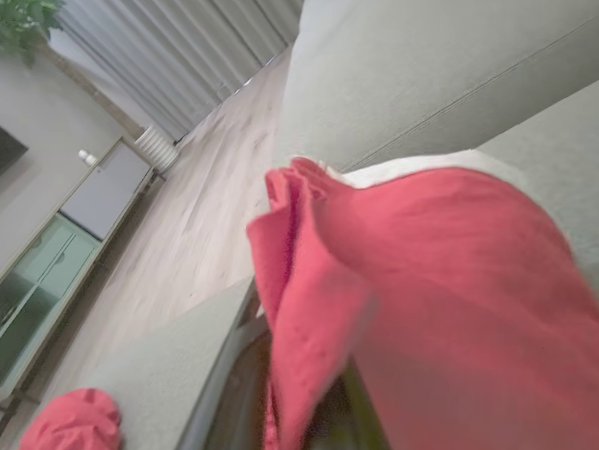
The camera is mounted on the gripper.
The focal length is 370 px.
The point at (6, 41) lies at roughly 258.5 centimetres from the camera.
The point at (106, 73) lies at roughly 352.6 centimetres from the camera.
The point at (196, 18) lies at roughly 325.2 centimetres from the camera.
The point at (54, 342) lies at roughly 214.4 centimetres from the camera.
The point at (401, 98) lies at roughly 48.5 centimetres from the camera.
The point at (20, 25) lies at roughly 259.1 centimetres from the camera.
